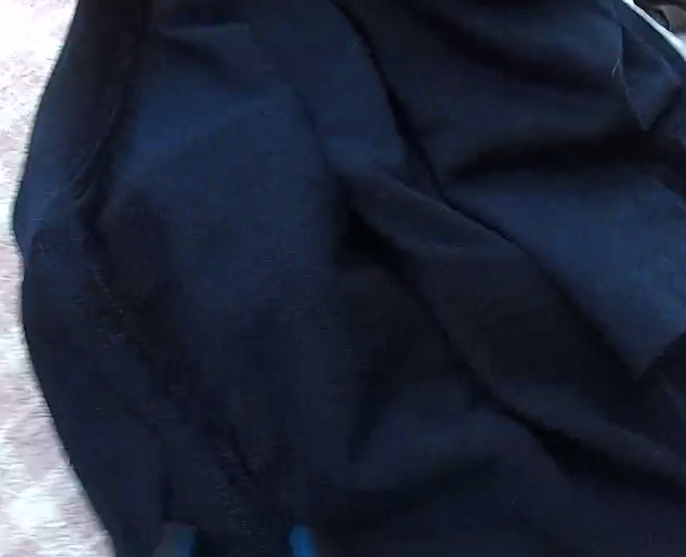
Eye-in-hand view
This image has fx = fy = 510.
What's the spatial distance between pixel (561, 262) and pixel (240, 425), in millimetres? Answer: Around 96 millimetres, point to point.
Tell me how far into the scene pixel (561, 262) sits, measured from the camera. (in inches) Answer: Maybe 5 inches.
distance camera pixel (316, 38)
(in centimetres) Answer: Around 14 centimetres.
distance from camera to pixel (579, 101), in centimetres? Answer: 14 centimetres.
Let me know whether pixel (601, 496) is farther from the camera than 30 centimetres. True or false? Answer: false
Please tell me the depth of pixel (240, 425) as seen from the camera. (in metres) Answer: I'd estimate 0.11 metres.
